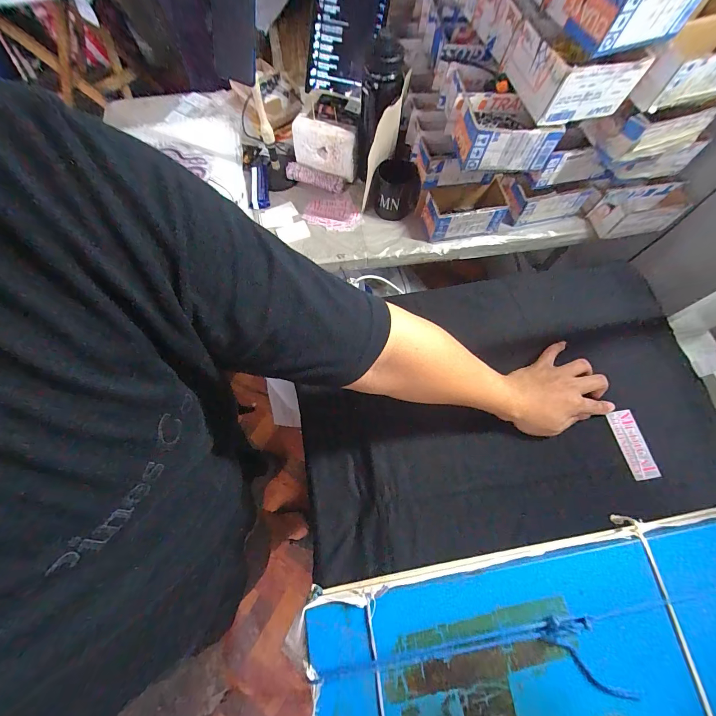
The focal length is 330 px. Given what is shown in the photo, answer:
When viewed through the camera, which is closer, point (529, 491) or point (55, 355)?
point (55, 355)

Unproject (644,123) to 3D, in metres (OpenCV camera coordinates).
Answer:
(0.475, -0.389, 0.548)

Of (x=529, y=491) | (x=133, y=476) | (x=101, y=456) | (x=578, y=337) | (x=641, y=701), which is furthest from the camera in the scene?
(x=578, y=337)

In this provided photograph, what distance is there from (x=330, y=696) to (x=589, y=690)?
208 millimetres

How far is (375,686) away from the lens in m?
0.27

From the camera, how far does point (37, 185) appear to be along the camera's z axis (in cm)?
12.7

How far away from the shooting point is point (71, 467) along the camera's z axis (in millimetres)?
156

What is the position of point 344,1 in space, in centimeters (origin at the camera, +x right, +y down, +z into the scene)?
(-2.7, -71.0, 65.9)

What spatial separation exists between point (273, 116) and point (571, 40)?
676 mm

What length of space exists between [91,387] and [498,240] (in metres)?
0.82

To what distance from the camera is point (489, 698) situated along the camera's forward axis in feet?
0.87

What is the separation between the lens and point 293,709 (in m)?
1.07

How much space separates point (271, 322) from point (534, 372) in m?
0.39

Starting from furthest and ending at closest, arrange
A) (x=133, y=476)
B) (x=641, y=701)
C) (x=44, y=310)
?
1. (x=641, y=701)
2. (x=133, y=476)
3. (x=44, y=310)

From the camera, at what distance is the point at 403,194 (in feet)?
2.44

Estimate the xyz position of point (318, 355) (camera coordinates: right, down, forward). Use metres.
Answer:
(-0.028, -0.002, 0.238)

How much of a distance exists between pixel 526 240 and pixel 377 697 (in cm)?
83.9

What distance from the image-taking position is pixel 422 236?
773mm

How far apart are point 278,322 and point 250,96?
3.140ft

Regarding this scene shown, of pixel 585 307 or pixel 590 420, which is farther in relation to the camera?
pixel 585 307

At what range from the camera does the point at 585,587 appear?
293 millimetres

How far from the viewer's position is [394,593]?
290 mm

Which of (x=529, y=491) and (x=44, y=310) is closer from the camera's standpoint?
(x=44, y=310)
